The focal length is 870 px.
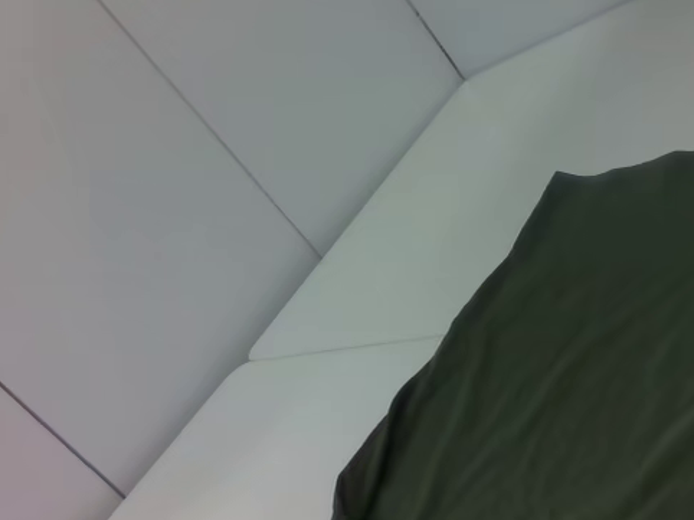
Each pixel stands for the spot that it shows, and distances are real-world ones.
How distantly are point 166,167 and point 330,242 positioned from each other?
0.251 metres

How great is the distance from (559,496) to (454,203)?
1.761 ft

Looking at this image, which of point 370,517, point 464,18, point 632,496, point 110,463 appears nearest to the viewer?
point 632,496

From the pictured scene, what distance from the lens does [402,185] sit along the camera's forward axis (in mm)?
1173

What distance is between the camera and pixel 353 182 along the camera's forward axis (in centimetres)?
123.3

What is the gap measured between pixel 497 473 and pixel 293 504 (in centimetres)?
22.3

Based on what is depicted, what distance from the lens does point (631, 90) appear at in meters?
0.898

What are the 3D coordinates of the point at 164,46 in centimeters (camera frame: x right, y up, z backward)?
(-22.5, 26.4, -108.7)

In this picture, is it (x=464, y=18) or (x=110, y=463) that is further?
(x=464, y=18)

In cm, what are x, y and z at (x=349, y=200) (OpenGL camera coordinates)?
(0.3, 8.3, -122.5)

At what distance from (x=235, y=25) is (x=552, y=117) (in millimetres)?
437

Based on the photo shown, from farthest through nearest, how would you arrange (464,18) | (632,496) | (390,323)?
1. (464,18)
2. (390,323)
3. (632,496)

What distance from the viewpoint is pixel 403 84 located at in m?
1.307

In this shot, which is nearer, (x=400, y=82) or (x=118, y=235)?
(x=118, y=235)

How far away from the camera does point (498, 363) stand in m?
0.631

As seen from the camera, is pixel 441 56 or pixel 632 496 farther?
pixel 441 56

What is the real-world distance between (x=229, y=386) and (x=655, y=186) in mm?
557

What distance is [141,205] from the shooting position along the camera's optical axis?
1049mm

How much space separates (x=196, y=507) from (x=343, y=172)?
0.547 metres

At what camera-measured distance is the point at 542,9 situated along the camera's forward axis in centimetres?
122.3

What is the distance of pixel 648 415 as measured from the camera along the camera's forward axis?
48.6 cm

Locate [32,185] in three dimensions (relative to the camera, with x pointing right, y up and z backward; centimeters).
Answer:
(-34.7, 8.3, -97.9)

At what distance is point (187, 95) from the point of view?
1.100m
